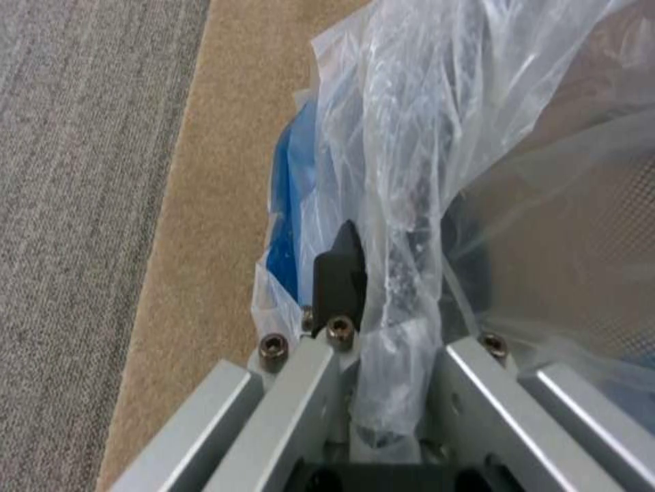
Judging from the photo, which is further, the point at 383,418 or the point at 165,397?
the point at 165,397

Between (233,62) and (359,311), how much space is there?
1.411 feet

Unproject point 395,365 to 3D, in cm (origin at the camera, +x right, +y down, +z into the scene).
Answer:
(1.9, 2.4, 9.2)

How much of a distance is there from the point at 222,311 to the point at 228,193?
0.110m

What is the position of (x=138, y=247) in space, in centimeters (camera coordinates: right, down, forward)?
(-22.4, -0.1, 38.9)

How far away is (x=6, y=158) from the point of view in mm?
424

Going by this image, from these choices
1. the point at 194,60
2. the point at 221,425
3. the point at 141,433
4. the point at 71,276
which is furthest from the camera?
the point at 194,60

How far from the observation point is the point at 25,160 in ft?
1.389

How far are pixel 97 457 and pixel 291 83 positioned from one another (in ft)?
1.284

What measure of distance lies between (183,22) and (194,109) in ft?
0.417

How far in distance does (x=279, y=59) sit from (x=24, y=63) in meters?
0.366

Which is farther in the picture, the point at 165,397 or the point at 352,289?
the point at 165,397

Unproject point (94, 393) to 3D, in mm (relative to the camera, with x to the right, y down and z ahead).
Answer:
(-246, 114, 345)

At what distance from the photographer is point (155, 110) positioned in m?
0.442

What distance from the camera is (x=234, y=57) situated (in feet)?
1.512

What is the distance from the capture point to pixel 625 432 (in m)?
0.065

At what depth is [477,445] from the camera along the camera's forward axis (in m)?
0.079

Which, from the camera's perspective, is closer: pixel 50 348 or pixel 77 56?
pixel 50 348

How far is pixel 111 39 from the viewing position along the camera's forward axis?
0.477 metres

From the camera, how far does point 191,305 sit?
366mm

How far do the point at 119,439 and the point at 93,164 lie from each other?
25.9 centimetres

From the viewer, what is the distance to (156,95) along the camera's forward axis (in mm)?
449

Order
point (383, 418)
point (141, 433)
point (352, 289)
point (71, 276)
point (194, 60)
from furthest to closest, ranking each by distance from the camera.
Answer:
point (194, 60)
point (71, 276)
point (141, 433)
point (352, 289)
point (383, 418)
